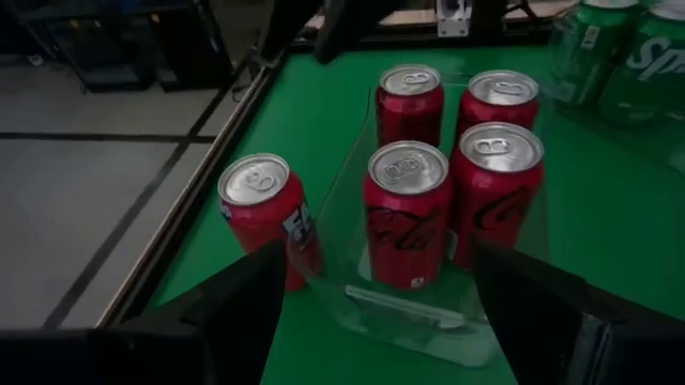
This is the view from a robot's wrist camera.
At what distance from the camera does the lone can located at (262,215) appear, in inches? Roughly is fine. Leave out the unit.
10

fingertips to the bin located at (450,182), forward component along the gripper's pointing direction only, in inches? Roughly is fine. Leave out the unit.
5

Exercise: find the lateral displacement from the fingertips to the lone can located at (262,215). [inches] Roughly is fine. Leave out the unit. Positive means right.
-3

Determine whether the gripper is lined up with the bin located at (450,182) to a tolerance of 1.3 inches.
no

